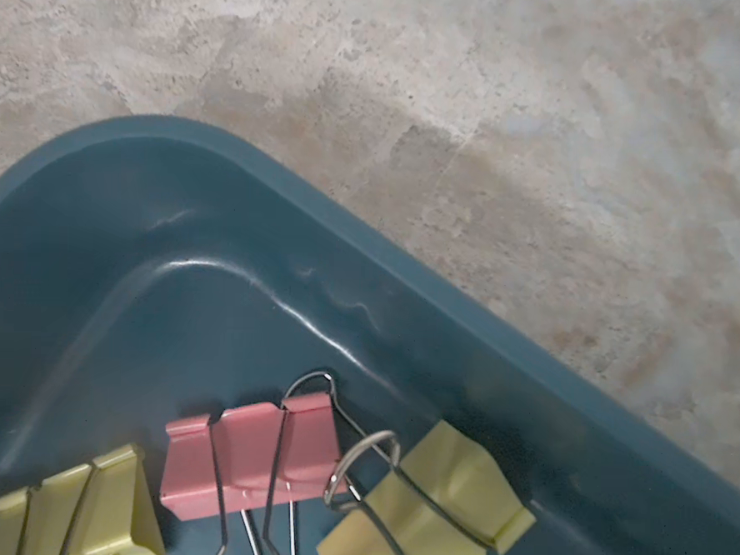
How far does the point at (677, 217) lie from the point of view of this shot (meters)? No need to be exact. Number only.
0.19

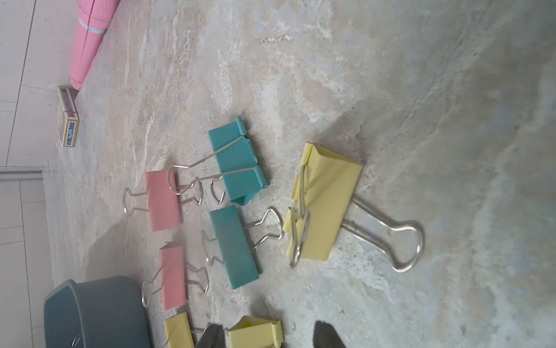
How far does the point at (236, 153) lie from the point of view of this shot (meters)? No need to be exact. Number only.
0.19

